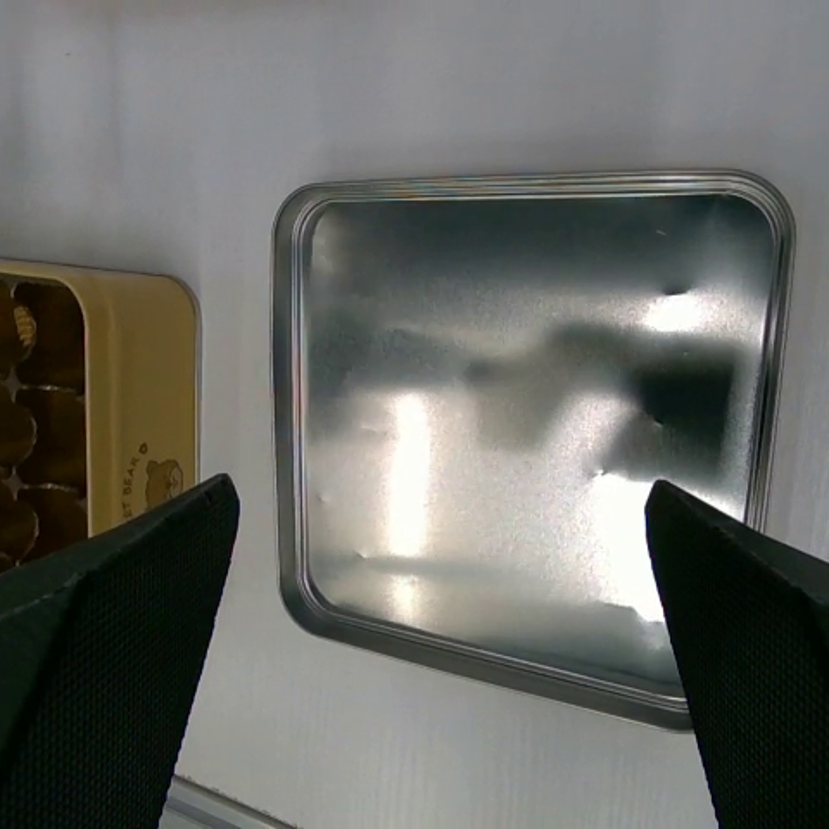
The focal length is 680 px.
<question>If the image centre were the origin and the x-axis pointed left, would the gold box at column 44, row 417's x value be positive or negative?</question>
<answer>positive</answer>
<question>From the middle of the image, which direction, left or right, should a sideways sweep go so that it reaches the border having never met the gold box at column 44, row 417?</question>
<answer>right</answer>
